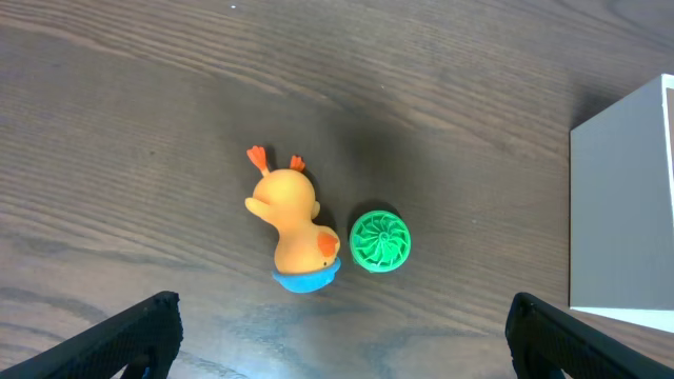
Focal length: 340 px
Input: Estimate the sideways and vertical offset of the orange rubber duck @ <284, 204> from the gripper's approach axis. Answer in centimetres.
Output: 4.2 centimetres to the left / 5.6 centimetres down
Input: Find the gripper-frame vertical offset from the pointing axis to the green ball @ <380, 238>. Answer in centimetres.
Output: 8.8 centimetres down
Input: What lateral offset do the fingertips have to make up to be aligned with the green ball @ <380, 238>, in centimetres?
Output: 3.4 centimetres to the right
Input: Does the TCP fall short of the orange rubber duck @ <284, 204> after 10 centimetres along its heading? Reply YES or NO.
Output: YES
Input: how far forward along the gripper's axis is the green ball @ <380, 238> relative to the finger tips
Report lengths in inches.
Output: 6.5 inches
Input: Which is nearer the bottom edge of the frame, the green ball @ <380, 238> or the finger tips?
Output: the finger tips
